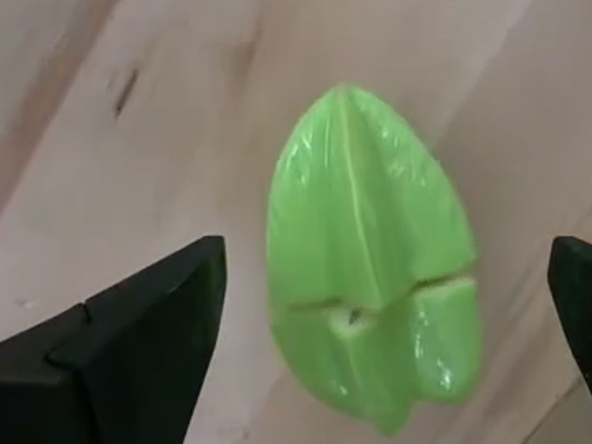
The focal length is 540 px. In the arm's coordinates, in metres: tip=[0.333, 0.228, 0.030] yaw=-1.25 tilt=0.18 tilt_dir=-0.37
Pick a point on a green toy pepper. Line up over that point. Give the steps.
Green toy pepper: pixel (371, 248)
Spot straight below the gripper: (398, 260)
Offset right in the picture ≈ -0.005 m
Offset up in the picture ≈ 0.003 m
Picture right, in the arm's axes = (cos(yaw), sin(yaw)) = (cos(-1.25), sin(-1.25)) = (0.315, -0.949)
Picture up, in the arm's axes = (-sin(yaw), cos(yaw)) = (0.949, 0.315)
Move = offset right × picture right + offset up × picture up = -0.005 × (0.315, -0.949) + 0.003 × (0.949, 0.315) = (0.001, 0.006) m
Target = tip + move = (0.333, 0.228) + (0.001, 0.006) = (0.334, 0.234) m
Length of the move = √(0.001² + 0.006²) = 0.006 m
Lined up before the move (within 0.02 m)? 0.006 < 0.02, so yes
